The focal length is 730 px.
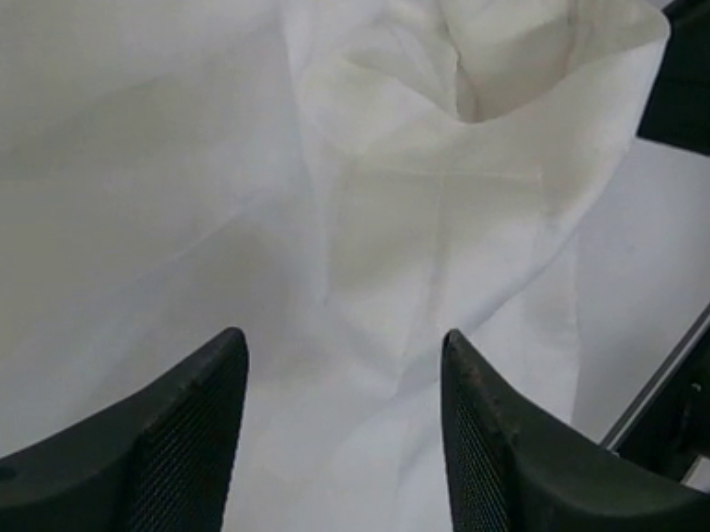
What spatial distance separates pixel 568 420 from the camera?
17.39 inches

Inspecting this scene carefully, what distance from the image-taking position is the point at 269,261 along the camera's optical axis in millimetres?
271

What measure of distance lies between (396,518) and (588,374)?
17.8cm

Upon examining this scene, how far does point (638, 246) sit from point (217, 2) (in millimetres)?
342

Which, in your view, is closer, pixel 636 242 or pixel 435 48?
pixel 435 48

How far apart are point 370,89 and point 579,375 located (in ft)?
0.856

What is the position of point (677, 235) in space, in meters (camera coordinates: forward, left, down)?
(0.515, -0.232, -0.022)

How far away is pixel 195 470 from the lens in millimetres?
109

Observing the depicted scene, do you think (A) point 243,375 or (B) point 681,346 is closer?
(A) point 243,375

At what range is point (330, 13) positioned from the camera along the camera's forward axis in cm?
27.1

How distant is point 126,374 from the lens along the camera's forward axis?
0.241m

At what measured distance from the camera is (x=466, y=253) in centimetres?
26.8

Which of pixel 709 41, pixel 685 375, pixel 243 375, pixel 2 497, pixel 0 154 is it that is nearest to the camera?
pixel 2 497

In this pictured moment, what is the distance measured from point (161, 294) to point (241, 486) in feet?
0.270

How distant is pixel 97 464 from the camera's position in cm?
8.1

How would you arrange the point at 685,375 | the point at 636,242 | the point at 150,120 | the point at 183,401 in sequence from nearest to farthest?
1. the point at 183,401
2. the point at 150,120
3. the point at 636,242
4. the point at 685,375

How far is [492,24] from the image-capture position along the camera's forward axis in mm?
285

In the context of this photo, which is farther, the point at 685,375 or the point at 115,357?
the point at 685,375

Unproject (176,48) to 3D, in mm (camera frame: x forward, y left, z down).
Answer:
(233, 57, -70)

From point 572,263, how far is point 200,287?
0.783 feet

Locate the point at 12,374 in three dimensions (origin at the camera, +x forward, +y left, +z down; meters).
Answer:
(0.217, 0.102, 0.032)

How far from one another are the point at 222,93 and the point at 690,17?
18.0 centimetres

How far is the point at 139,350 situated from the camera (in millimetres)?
243
